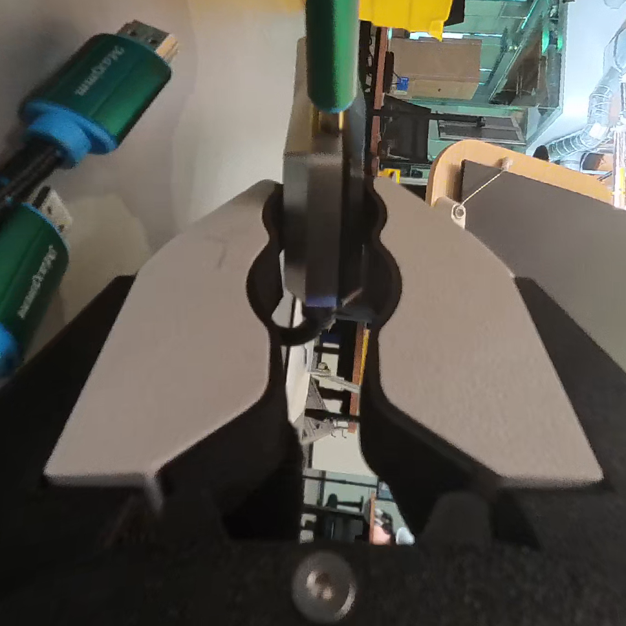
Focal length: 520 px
distance from camera to the spot at pixel (138, 375): 7.8 cm
the spot at pixel (575, 364) depth from viewpoint: 7.8 cm
viewer distance to the spot at pixel (270, 537): 23.8 cm
